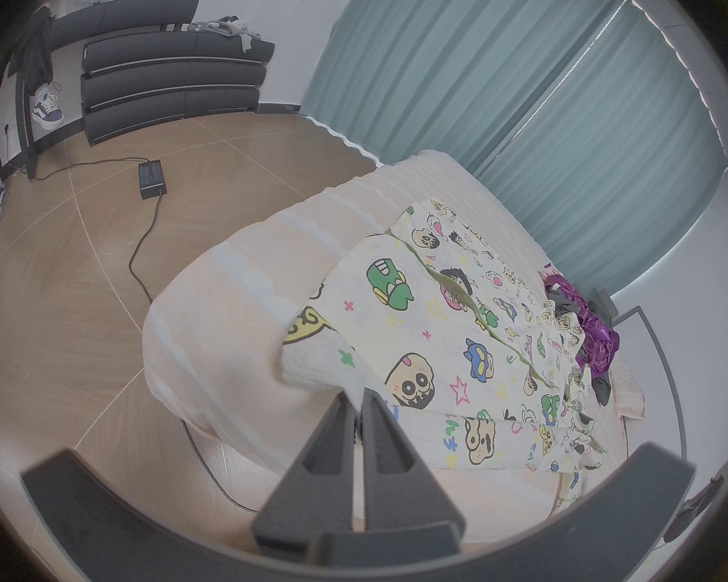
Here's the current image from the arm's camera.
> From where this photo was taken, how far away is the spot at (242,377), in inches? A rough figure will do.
Roughly 4 inches.
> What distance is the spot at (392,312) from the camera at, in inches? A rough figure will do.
Roughly 6 inches.
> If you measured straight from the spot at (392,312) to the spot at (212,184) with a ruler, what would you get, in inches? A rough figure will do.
Roughly 37 inches.
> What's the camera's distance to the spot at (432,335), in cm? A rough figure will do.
Roughly 17 centimetres.
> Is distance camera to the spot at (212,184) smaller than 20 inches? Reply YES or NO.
NO.
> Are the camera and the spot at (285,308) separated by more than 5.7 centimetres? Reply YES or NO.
YES.
